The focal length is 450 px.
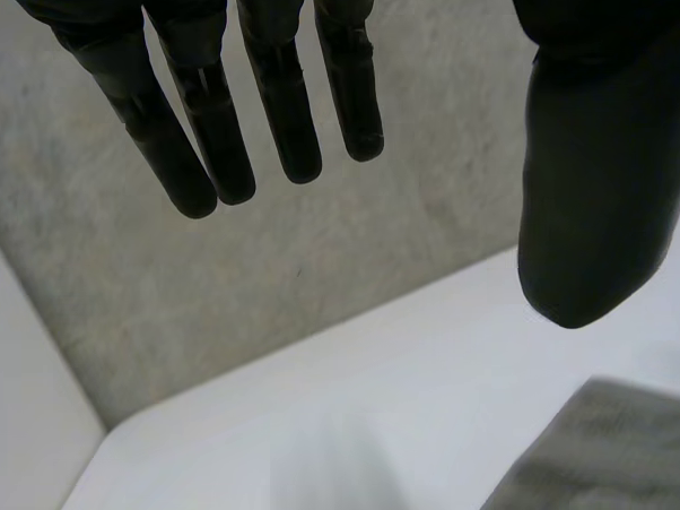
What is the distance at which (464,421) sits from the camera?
37.2 cm

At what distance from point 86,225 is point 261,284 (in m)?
0.256

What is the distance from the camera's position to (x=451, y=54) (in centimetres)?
65.6

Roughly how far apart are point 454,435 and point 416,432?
0.118ft

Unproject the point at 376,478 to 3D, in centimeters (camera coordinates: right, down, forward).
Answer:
(2.9, 17.7, 35.0)

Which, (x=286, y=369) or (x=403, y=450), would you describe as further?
(x=286, y=369)

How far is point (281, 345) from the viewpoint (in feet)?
2.267

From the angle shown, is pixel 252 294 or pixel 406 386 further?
pixel 252 294

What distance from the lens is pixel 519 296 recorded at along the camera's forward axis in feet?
1.789

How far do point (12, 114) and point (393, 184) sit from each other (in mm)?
527

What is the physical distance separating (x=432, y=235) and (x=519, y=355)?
0.303m

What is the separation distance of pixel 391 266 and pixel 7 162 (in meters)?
0.554

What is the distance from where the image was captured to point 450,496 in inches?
12.09

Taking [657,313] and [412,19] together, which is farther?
[412,19]

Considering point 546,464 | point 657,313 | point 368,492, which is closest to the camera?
point 546,464

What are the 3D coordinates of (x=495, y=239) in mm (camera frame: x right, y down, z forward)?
(253, -26, 720)

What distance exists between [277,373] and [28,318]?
1.132ft

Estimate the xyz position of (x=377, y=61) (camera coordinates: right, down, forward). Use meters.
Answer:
(0.055, -0.281, 0.641)

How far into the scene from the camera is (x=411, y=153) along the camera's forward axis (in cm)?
67.4

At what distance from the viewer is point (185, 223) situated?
0.638m

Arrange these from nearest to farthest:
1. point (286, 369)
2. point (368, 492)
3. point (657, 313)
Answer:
point (368, 492) → point (657, 313) → point (286, 369)

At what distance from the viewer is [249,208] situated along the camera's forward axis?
0.649 meters

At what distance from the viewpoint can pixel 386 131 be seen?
0.662 metres
